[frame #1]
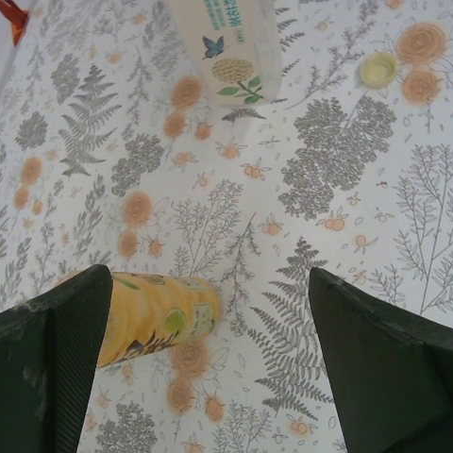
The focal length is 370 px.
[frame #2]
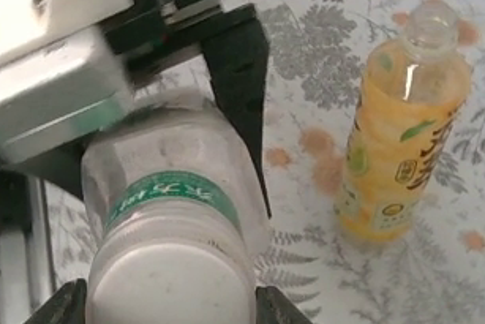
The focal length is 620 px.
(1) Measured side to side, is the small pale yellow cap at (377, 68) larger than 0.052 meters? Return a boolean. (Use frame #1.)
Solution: false
